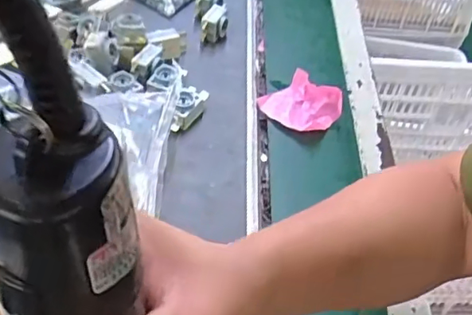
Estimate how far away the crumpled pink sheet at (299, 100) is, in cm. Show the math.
Endpoints: (262, 96), (329, 129)
Physical size ~ 8.7 cm
Apparent size = sqrt((329 - 262)**2 + (129 - 96)**2) = 75 px
Focal length ~ 520 px
Depth = focal length * physical size / apparent size = 520 * 8.7 / 75 = 60.3 cm
